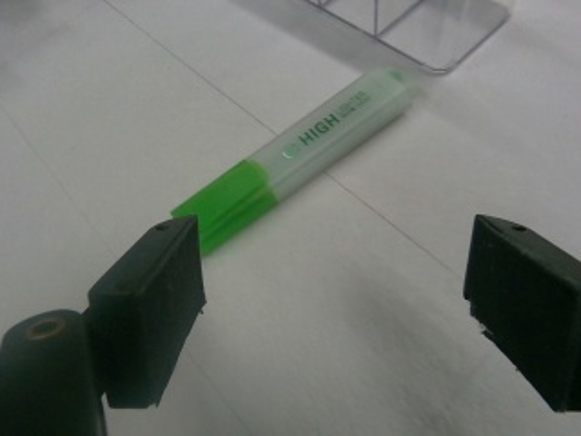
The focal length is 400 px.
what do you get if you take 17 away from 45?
45 minus 17 is 28.
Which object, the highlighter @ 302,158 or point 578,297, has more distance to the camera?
highlighter @ 302,158
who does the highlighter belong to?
i can't tell who owns it from the photo.
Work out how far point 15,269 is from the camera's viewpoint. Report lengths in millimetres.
180
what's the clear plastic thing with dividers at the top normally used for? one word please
storage
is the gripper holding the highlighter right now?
no, it's lying loose
